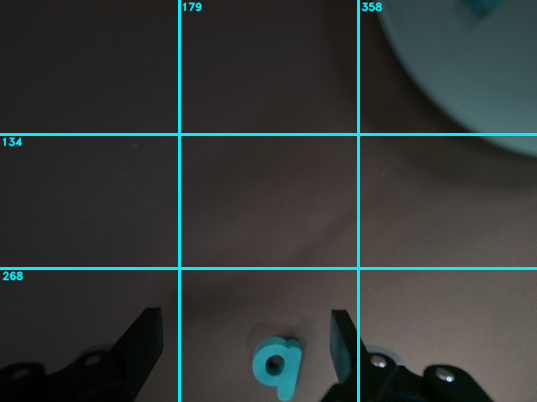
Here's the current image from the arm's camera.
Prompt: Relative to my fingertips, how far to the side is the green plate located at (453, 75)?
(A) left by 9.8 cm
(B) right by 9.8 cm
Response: (B)

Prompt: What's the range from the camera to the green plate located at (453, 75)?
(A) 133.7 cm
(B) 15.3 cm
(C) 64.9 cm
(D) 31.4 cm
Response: (B)

